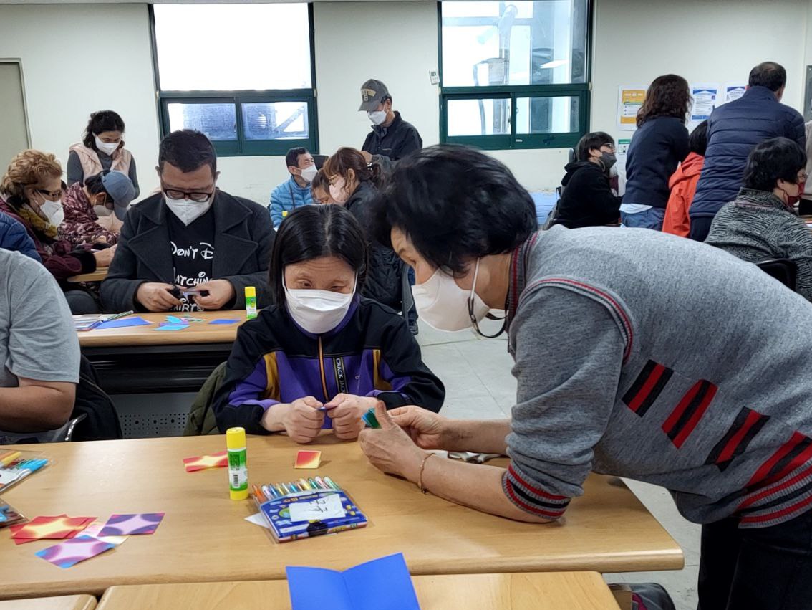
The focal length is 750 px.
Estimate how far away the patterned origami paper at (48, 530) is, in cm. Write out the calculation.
Opposite edges: (10, 529), (94, 521)
Actual size ≈ 13.8 cm
Size in the image = sqrt((94 - 10)^2 + (529 - 521)^2) = 84 px
Distance = focal length * actual size / size in the image = 750 * 13.8 / 84 = 123.2 cm
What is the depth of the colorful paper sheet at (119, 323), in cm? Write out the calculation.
Opposite edges: (96, 326), (149, 321)
Actual size ≈ 19.7 cm
Size in the image = sqrt((149 - 96)^2 + (326 - 321)^2) = 53 px
Distance = focal length * actual size / size in the image = 750 * 19.7 / 53 = 278.8 cm
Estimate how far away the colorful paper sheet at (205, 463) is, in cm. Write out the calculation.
Opposite edges: (184, 466), (227, 459)
Actual size ≈ 8.8 cm
Size in the image = sqrt((227 - 184)^2 + (466 - 459)^2) = 44 px
Distance = focal length * actual size / size in the image = 750 * 8.8 / 44 = 150.0 cm
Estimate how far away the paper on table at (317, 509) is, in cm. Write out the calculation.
Opposite edges: (289, 512), (342, 505)
Actual size ≈ 9.1 cm
Size in the image = sqrt((342 - 289)^2 + (512 - 505)^2) = 53 px
Distance = focal length * actual size / size in the image = 750 * 9.1 / 53 = 128.8 cm
